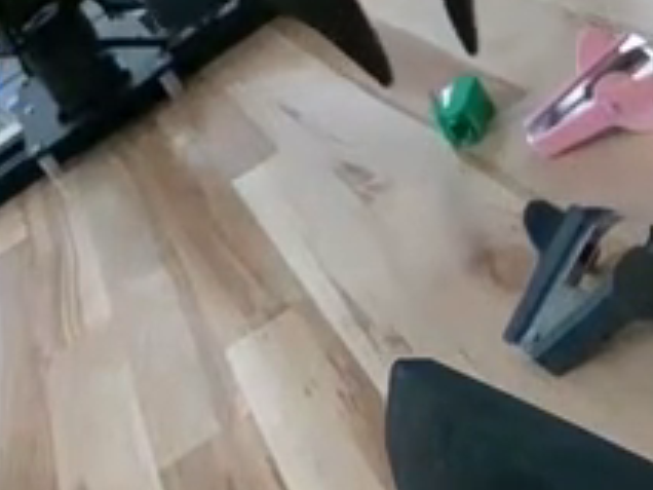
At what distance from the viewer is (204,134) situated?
64.5 centimetres

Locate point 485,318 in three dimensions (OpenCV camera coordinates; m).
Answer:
(0.053, 0.026, 0.377)

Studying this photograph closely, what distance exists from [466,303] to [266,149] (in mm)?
222

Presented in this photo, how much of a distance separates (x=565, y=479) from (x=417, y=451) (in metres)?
0.023

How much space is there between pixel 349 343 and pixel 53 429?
151mm

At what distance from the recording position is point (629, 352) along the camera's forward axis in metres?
0.334

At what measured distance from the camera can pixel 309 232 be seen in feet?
1.581

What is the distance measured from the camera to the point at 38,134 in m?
0.741

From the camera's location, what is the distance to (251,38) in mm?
748

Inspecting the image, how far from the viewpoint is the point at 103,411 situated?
17.48 inches

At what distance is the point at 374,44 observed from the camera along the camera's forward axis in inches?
18.91

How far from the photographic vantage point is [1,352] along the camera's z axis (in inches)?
21.19

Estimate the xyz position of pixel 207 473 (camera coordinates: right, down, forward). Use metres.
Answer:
(-0.046, 0.086, 0.378)

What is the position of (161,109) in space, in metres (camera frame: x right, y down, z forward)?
(-0.122, -0.099, 0.726)

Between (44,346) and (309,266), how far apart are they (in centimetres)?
16.1

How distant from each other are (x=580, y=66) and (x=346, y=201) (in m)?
0.116

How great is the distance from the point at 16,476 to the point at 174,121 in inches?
12.71

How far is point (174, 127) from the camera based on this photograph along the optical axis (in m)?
0.682
